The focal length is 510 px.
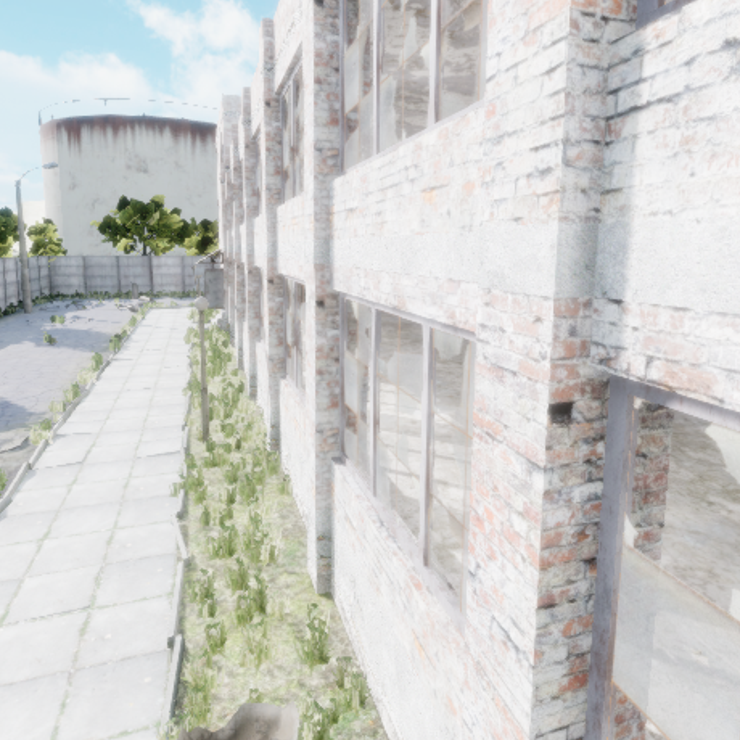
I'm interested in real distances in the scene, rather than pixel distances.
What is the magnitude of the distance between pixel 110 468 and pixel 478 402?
10.4 meters

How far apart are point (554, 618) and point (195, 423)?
12305 mm

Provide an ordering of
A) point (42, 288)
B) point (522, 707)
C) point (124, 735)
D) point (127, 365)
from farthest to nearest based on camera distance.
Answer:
point (42, 288)
point (127, 365)
point (124, 735)
point (522, 707)

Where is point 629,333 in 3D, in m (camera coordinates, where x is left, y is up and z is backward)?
(-1.00, 0.15, -1.98)

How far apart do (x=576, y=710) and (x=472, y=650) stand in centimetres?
58

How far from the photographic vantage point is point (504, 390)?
2.48 m

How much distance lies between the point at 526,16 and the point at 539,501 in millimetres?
2075

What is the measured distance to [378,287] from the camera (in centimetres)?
465

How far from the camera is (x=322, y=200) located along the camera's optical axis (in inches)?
239

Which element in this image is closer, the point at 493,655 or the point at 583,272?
the point at 583,272

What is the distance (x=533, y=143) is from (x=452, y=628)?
10.9 ft

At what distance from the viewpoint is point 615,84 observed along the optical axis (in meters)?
1.90

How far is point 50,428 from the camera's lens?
13.2 metres

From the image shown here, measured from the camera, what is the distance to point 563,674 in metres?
2.53

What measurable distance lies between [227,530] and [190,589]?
91 centimetres

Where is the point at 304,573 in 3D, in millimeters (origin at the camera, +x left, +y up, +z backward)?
(924, -2853, -7688)

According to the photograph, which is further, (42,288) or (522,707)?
(42,288)

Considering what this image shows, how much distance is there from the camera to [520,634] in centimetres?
254

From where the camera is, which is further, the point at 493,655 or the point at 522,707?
the point at 493,655

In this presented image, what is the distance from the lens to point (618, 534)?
232 cm

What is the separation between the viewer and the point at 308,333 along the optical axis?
6.82 m

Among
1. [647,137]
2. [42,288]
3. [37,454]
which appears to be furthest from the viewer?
[42,288]

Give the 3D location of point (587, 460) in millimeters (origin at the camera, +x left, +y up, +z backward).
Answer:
(-958, -386, -2310)
